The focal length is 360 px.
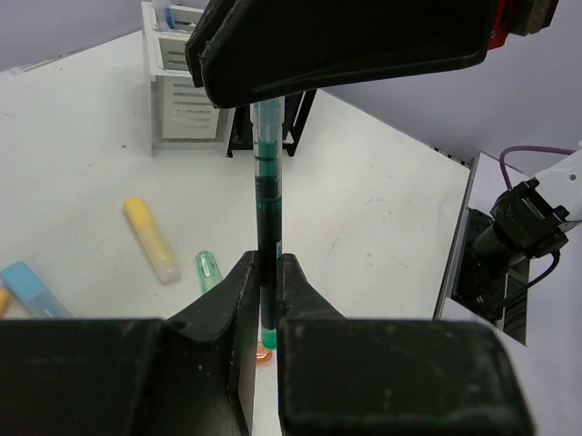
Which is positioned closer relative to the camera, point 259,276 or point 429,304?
point 259,276

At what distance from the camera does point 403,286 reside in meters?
0.477

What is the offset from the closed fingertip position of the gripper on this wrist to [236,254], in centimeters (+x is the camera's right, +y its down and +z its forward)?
(-5.3, 2.5, 29.2)

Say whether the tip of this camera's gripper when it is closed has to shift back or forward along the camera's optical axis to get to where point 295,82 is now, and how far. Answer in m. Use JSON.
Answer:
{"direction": "back", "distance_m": 0.049}

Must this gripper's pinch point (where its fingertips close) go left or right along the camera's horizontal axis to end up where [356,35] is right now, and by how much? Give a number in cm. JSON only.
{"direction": "right", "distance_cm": 2.5}

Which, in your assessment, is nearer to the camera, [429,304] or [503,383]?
[503,383]

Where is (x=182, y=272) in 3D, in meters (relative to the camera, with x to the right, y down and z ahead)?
(-0.117, 0.058, 0.410)

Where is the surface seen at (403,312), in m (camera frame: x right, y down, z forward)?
(0.151, 0.116, 0.450)

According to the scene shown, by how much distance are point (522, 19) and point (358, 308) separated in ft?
1.244

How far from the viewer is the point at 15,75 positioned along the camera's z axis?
0.543 metres

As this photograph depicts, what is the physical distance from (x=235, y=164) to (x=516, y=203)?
0.382 m

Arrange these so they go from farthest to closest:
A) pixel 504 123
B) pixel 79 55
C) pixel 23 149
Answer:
pixel 504 123 > pixel 79 55 > pixel 23 149

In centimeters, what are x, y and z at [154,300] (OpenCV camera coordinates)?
(-13.9, 8.4, 38.1)

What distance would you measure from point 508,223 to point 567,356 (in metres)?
0.207

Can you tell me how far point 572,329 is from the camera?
51.2 centimetres

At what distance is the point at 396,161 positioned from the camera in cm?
64.9

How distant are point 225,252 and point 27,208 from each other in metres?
0.233

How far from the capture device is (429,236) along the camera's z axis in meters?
0.547

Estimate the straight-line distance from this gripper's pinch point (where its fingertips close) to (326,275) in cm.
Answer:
31.7

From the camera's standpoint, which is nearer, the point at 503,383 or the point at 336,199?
the point at 503,383

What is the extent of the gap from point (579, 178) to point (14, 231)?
0.625m

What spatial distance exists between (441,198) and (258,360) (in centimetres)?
58.6

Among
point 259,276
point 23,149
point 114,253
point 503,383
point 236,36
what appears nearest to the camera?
point 503,383

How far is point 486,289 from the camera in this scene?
19.73 inches

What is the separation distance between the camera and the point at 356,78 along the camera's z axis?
0.103 meters

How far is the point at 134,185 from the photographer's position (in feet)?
1.533

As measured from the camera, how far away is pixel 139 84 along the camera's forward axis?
0.599m
